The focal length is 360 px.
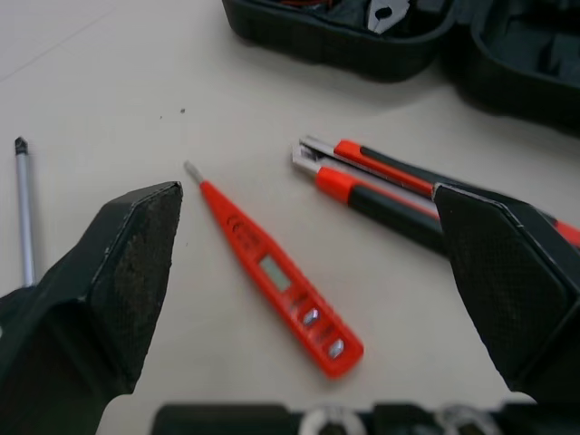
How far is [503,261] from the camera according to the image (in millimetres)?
68

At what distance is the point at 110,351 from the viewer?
6.0 centimetres

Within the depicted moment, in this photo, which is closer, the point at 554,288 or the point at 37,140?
the point at 554,288

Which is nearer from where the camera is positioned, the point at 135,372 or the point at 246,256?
the point at 135,372

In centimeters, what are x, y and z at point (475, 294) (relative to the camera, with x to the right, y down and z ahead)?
(4.1, 1.7, 7.8)

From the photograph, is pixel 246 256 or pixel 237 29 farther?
pixel 237 29

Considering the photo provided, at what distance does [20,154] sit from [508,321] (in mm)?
245

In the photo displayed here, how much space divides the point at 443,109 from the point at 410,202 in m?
0.08

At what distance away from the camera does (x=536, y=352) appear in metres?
0.06

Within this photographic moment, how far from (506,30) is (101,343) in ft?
0.88

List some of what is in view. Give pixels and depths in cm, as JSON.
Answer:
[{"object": "slim red plastic tester pen", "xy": [276, 273], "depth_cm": 16.4}]

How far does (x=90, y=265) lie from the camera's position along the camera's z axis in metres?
0.06

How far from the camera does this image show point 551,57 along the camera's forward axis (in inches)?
7.67

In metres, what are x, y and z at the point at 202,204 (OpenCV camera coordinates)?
(-0.047, -0.008, 0.193)

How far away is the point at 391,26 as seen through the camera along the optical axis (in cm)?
20.4

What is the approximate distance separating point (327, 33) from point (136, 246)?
0.605 feet

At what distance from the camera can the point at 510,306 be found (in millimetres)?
66

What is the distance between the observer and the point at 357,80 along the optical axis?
0.23 m
